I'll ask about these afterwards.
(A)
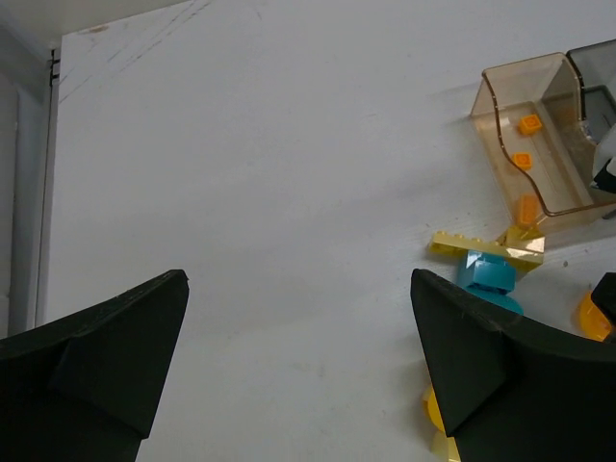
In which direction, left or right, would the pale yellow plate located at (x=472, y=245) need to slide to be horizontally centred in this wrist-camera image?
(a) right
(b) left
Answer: b
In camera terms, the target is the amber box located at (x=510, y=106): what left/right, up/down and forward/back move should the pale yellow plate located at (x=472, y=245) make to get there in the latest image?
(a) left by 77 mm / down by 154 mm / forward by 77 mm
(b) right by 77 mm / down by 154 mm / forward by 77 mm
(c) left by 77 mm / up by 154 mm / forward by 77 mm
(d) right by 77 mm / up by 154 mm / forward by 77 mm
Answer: d
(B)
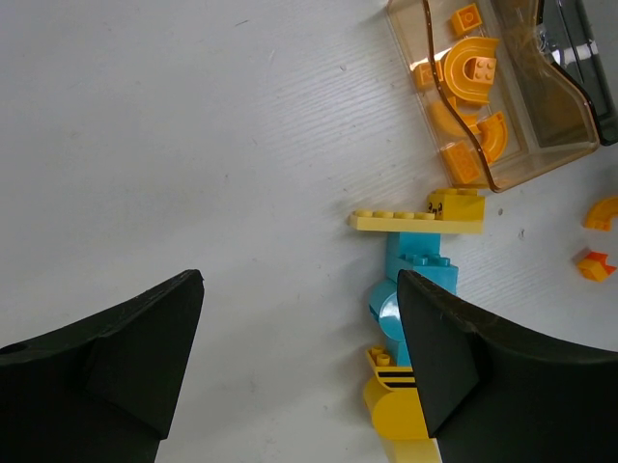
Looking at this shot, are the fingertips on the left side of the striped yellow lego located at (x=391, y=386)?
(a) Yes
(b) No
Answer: a
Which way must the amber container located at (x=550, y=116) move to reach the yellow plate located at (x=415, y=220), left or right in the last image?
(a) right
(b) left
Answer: b
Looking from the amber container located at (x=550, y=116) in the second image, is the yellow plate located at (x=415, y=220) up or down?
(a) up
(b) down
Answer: b
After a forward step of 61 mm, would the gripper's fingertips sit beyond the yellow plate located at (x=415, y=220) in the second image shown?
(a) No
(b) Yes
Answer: a
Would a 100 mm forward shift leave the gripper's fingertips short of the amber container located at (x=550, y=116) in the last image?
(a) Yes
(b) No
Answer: a
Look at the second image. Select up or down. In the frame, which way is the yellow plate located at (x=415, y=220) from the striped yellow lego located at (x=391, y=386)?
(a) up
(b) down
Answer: a
